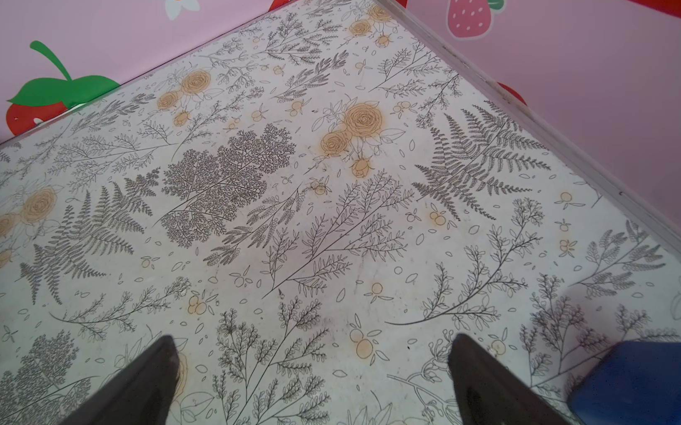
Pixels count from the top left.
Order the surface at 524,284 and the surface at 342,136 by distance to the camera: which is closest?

the surface at 524,284

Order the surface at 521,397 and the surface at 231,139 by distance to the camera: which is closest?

the surface at 521,397

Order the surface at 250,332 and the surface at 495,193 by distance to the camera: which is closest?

the surface at 250,332

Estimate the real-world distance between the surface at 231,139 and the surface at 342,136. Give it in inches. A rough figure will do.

about 5 inches

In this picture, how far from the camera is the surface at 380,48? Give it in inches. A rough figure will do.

about 13 inches

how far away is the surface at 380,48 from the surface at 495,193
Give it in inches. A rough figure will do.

about 8 inches

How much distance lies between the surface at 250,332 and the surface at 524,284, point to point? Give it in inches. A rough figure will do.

about 8 inches

